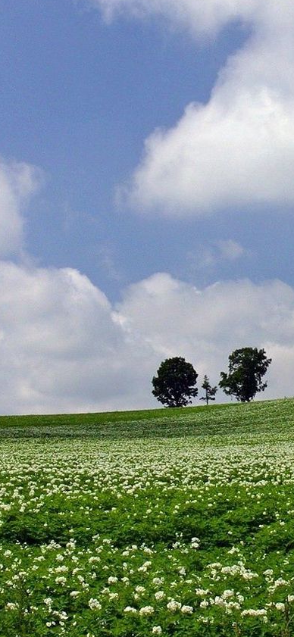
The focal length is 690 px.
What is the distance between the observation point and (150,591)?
1010 cm

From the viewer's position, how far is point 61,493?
20.6 meters

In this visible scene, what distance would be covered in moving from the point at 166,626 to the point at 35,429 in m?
60.7

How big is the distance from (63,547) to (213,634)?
7164 millimetres

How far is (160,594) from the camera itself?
960 cm

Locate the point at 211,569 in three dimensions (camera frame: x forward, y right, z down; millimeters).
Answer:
(11880, 1080, 4247)

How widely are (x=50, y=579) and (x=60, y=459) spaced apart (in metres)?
23.5

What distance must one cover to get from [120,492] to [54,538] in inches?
195

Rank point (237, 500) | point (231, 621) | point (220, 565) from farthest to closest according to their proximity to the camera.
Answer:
1. point (237, 500)
2. point (220, 565)
3. point (231, 621)

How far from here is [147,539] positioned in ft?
49.5

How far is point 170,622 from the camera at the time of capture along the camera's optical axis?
8.80 metres

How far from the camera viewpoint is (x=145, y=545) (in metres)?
14.6

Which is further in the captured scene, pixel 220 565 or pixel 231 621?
pixel 220 565

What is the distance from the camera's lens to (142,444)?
49.6 m

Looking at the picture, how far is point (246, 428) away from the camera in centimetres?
6398

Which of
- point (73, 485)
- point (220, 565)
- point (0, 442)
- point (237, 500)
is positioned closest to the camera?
point (220, 565)

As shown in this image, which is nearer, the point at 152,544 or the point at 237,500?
the point at 152,544

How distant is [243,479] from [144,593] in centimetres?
1492

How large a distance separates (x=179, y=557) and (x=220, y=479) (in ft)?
37.6

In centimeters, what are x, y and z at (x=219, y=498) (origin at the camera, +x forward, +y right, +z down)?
(1916, 198, 495)

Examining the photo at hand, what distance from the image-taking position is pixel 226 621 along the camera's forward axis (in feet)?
28.9

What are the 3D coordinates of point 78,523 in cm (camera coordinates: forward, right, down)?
(1642, -161, 483)

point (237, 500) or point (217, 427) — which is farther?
point (217, 427)
